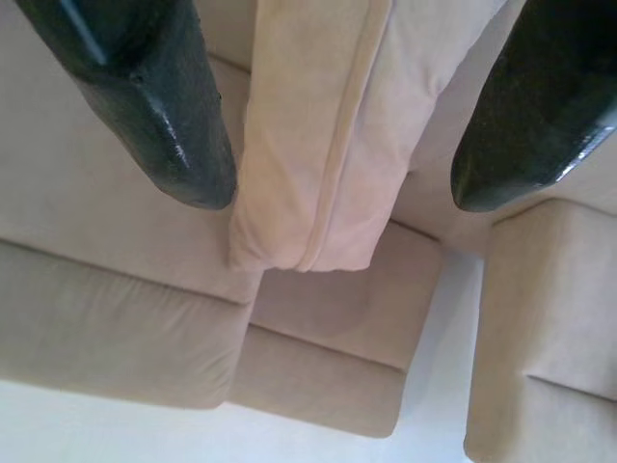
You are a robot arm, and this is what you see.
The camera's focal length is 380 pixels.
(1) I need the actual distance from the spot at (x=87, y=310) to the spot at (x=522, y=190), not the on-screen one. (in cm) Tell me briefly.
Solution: Best guess: 67.3 centimeters.
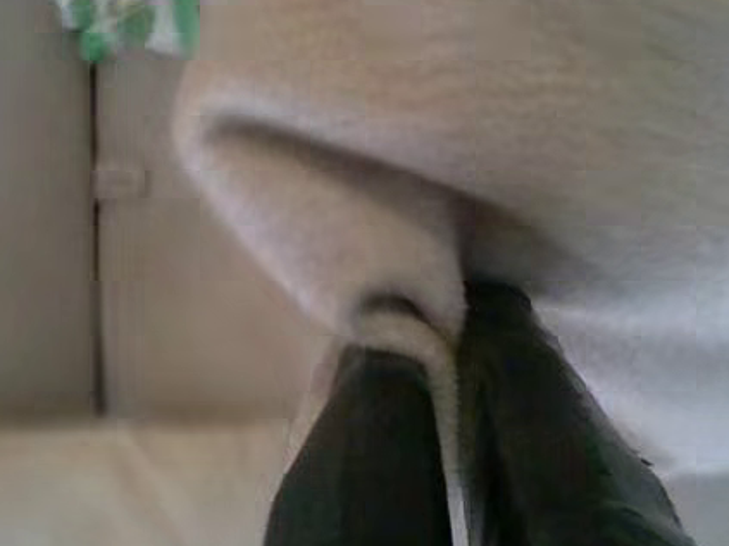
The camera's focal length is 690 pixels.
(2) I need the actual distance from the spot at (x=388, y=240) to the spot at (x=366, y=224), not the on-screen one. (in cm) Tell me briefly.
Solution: Best guess: 0.3 centimeters.
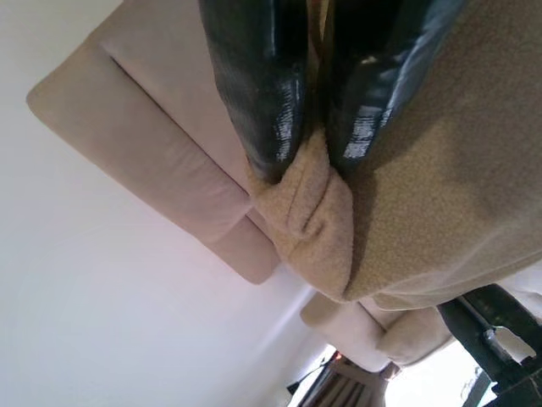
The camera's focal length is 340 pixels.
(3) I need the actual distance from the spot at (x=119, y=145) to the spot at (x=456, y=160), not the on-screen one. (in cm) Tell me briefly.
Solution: Best guess: 86.0 centimeters.
